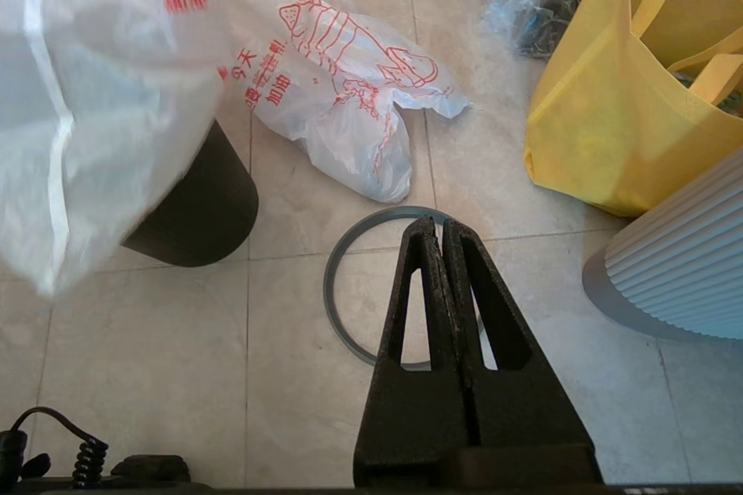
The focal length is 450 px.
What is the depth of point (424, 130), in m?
0.765
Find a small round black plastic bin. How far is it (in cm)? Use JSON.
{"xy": [196, 226], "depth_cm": 56.6}
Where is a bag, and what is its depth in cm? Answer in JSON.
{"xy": [629, 133], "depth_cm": 54.9}
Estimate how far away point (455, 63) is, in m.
0.800
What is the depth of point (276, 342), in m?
0.668
